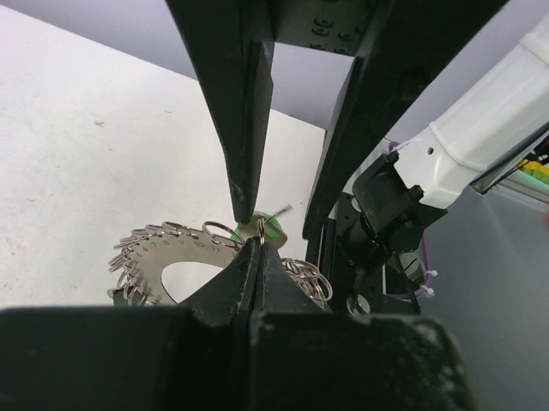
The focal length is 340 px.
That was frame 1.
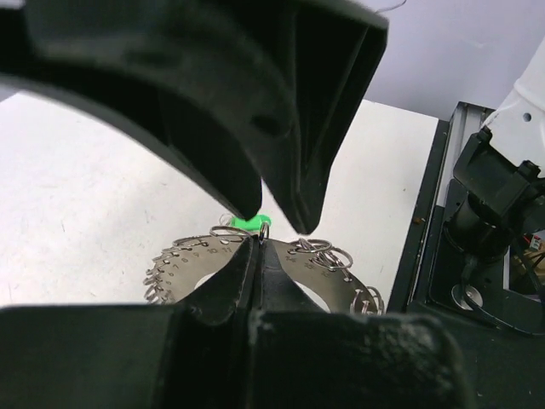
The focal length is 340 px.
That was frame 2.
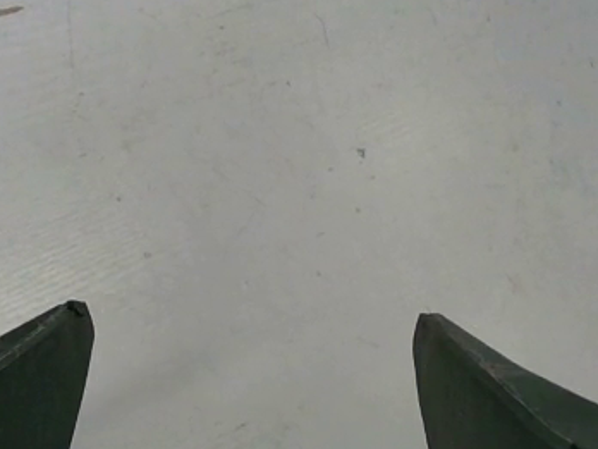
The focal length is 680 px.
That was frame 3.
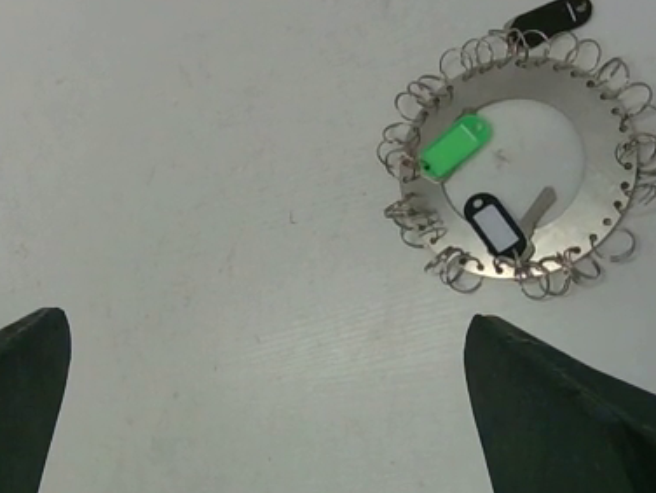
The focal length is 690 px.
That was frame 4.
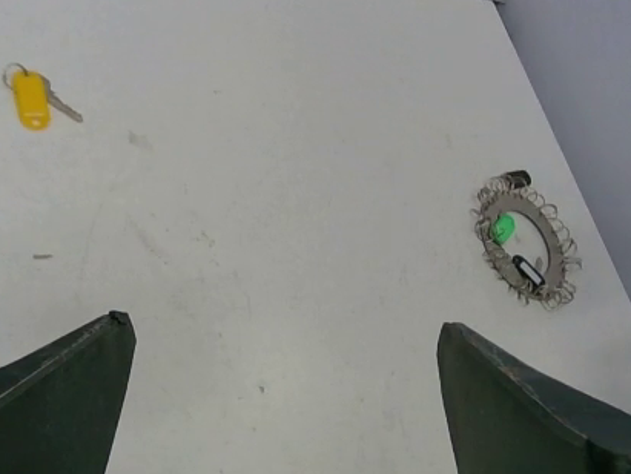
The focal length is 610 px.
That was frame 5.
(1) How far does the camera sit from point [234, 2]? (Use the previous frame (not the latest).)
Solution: Approx. 53.1 centimetres.
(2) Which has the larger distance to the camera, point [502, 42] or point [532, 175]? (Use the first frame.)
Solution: Point [532, 175].
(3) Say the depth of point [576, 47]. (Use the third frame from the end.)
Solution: Approx. 41.4 centimetres.
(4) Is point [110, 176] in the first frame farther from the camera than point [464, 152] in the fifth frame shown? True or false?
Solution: False.
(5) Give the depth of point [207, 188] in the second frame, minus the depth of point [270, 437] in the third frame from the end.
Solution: -18.5 centimetres.
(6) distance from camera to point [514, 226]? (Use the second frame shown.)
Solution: Approx. 30.2 centimetres.
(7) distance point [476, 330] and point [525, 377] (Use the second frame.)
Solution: Approx. 5.0 centimetres.
